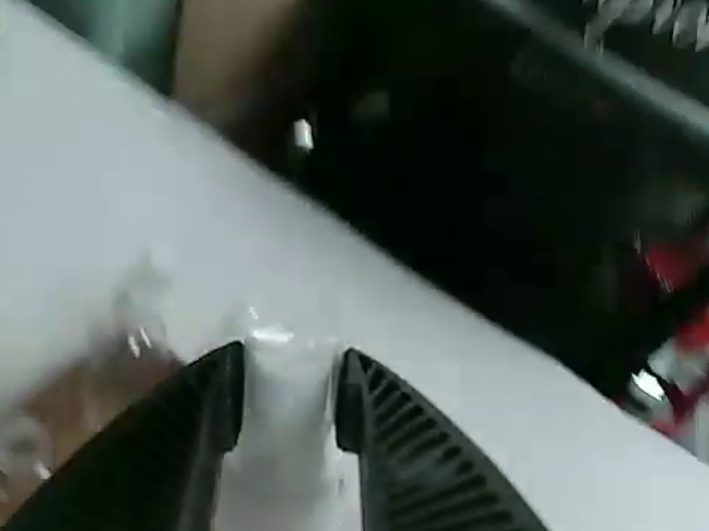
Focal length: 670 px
Question: 33 cm: is the spot at pixel (x=534, y=393) farther than that from the camera?
Answer: yes

Question: How far is the spot at pixel (x=245, y=232) from where the picture was taken? In cm, please. A rough figure will do.
Answer: 49 cm

Question: Which of these is closer to the viewer: the spot at pixel (x=55, y=103) or the spot at pixel (x=528, y=97)?
Answer: the spot at pixel (x=55, y=103)

Question: The spot at pixel (x=189, y=160) — depth? In cm, please. A rough figure will do.
Answer: 51 cm

Question: What's the depth of the spot at pixel (x=303, y=304) in this frame? In cm, please. A rough figure will do.
Answer: 47 cm

Question: So how far is the spot at pixel (x=656, y=467) from the spot at pixel (x=303, y=304)? In cm, please. A rough figure will do.
Answer: 28 cm

Question: In this picture, how far from the camera is the spot at pixel (x=656, y=467)? In cm, please. A rough figure will do.
Answer: 50 cm

Question: Using depth, how far is the spot at pixel (x=534, y=393) from the spot at pixel (x=55, y=103)? In cm, please. A rough figure will do.
Answer: 42 cm

